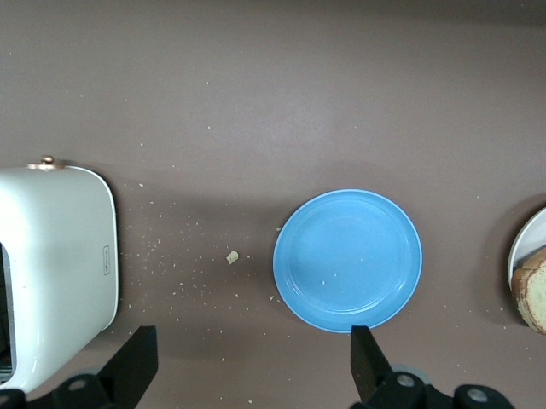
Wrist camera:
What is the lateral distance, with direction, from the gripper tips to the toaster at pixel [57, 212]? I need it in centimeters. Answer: 20.8 cm to the left.
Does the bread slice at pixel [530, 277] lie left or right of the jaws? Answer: Right.
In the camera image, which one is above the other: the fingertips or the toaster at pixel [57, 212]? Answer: The toaster at pixel [57, 212].
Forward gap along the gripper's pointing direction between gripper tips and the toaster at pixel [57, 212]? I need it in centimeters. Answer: Approximately 16.7 cm.
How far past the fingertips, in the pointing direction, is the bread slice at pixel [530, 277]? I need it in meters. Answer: Approximately 0.258 m.
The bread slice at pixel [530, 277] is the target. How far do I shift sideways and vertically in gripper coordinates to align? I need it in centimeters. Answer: 34.0 cm to the right, then 5.0 cm down.
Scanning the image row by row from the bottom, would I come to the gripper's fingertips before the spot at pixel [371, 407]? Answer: No.
